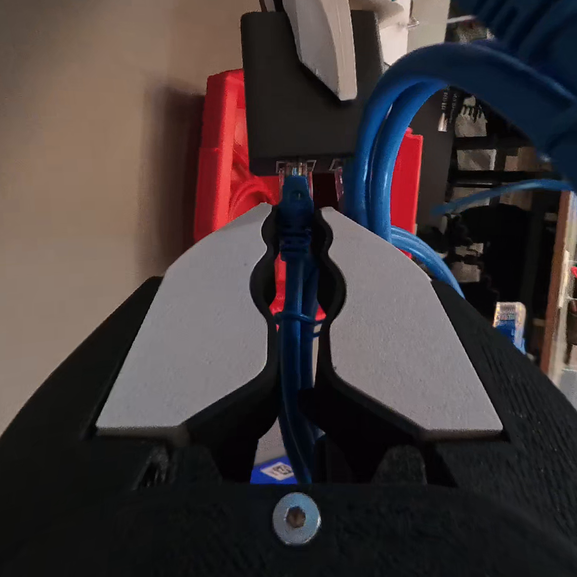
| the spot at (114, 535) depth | 0.05 m |
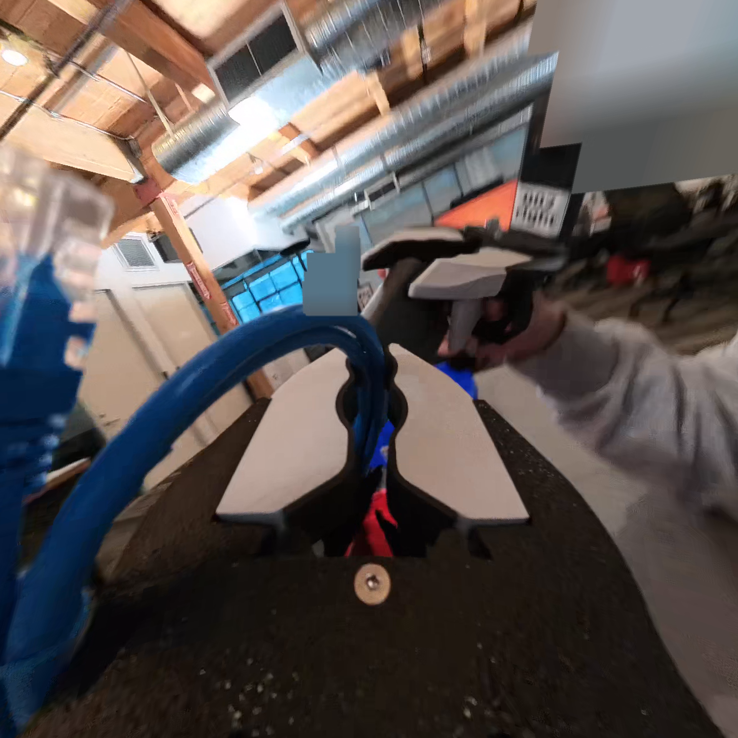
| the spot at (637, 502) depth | 0.32 m |
